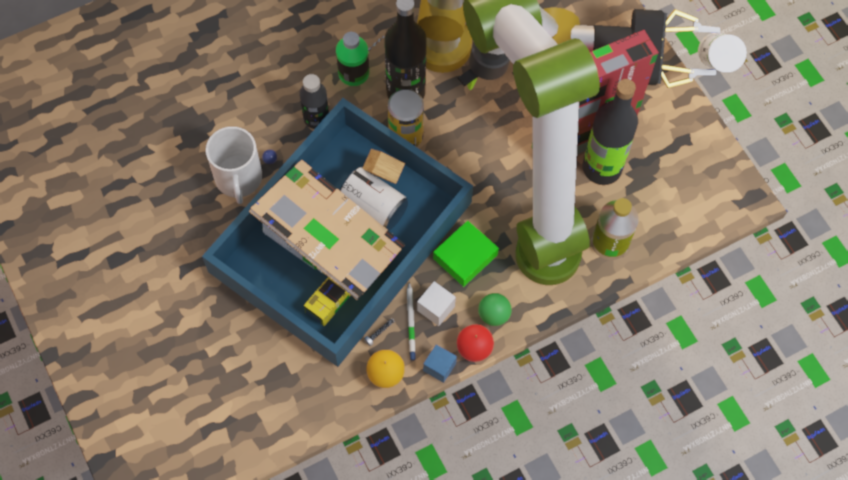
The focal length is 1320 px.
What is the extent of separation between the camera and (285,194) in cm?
230.8

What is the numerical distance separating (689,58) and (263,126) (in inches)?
57.69

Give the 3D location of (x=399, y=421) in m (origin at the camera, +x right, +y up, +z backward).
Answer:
(-0.058, -0.431, -3.122)

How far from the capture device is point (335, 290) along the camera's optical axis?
7.647ft

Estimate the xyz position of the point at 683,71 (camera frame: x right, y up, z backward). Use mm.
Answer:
(483, 314, -2450)

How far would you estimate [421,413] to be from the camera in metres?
3.13

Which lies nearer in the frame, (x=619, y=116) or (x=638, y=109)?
(x=619, y=116)

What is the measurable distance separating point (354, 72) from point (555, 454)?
1.11 m

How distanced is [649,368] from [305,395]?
1.16 meters

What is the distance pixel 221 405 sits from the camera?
2.29 meters

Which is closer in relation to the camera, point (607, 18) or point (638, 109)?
point (638, 109)

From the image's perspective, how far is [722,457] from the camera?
121.83 inches

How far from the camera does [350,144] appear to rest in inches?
97.89

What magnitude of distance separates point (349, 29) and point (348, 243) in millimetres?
507

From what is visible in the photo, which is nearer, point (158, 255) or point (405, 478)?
point (158, 255)

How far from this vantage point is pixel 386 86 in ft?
8.22

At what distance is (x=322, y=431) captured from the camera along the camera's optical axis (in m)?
2.27
